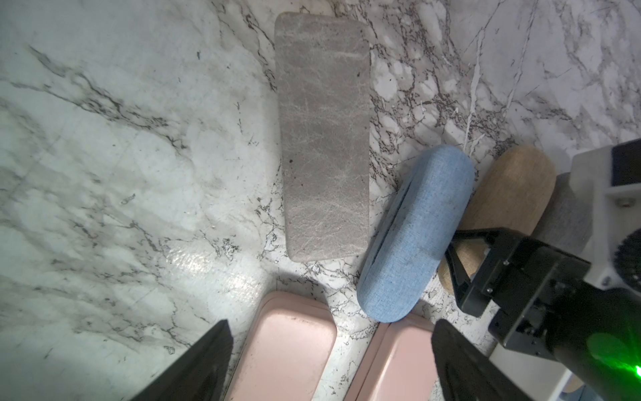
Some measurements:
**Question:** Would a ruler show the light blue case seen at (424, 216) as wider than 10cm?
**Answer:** no

